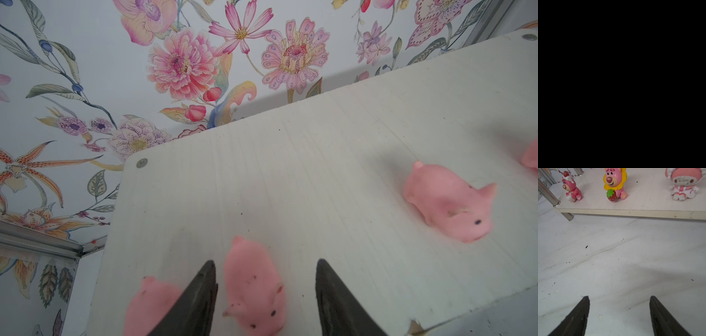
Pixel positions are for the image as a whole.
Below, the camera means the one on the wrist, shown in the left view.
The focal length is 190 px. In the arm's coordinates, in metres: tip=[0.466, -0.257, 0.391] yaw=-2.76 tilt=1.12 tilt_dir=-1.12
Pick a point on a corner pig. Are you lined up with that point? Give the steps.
Corner pig: at (151, 308)
Where the gripper would land if lowered straight down: (267, 275)
Error right in the picture: about -0.064 m
Error up in the picture: about -0.012 m
Picture right, in the arm's axes = (cos(yaw), sin(yaw)) = (cos(-2.76), sin(-2.76)) = (-0.928, -0.372)
Picture up, in the arm's axes = (-sin(yaw), cos(yaw)) = (0.372, -0.928)
Move = error right * picture right + error up * picture up = -0.064 * (-0.928, -0.372) + (-0.012) * (0.372, -0.928) = (0.055, 0.035) m
Target = tip + move = (0.466, -0.257) + (0.055, 0.035) = (0.521, -0.222) m
Distance to move = sqrt(0.055^2 + 0.035^2) = 0.065 m
Lined up (within 0.02 m)? 0.065 >= 0.02, so no
